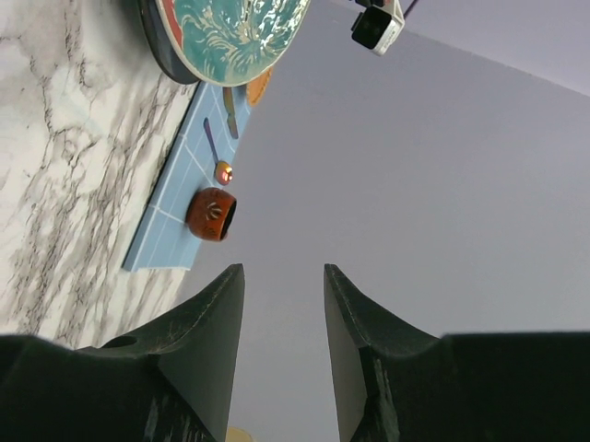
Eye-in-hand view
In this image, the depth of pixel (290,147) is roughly 75.0 centimeters.
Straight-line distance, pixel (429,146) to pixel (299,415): 60.1 centimeters.
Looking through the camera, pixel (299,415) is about 68.5 centimeters away.
